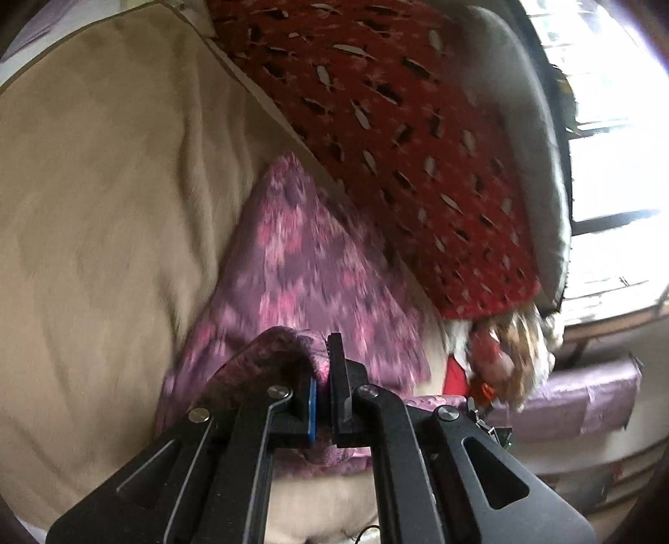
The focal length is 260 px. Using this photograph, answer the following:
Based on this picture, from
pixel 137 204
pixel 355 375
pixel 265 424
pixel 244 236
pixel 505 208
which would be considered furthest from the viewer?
pixel 505 208

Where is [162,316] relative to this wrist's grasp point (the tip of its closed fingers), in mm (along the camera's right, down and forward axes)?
(-108, -8, 16)

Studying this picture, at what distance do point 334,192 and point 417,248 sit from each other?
0.204 m

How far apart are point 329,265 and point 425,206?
0.195 meters

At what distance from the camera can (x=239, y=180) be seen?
213mm

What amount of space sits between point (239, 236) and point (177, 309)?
7.8 cm

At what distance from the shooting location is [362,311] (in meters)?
0.294

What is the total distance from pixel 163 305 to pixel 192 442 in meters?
0.124

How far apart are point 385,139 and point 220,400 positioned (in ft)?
1.051

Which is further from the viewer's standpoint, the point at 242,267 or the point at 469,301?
the point at 469,301

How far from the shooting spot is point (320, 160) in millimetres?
338

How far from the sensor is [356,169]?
33.8 centimetres

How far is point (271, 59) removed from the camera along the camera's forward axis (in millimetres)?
222

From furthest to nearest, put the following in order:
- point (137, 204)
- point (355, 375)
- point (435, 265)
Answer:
1. point (435, 265)
2. point (137, 204)
3. point (355, 375)

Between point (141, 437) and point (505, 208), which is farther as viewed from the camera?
point (505, 208)

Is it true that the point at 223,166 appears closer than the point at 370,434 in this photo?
No

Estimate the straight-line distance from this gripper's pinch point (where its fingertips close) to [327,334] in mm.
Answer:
118

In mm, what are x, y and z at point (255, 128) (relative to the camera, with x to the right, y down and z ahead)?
(-74, -157, 237)

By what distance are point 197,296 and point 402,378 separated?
1.071 ft

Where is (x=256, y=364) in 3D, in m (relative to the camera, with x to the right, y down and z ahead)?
(-0.031, 0.039, 0.108)

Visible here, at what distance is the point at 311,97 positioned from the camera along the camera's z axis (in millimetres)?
262

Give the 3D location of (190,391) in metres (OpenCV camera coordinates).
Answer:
(-0.088, 0.075, 0.140)

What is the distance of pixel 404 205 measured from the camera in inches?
14.46

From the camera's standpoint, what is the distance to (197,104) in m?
0.178

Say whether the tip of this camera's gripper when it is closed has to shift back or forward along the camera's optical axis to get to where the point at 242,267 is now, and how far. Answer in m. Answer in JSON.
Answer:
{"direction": "forward", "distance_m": 0.052}

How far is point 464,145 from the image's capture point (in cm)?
25.7

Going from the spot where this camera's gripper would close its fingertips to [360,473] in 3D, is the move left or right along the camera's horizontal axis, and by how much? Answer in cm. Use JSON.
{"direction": "right", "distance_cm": 4.6}
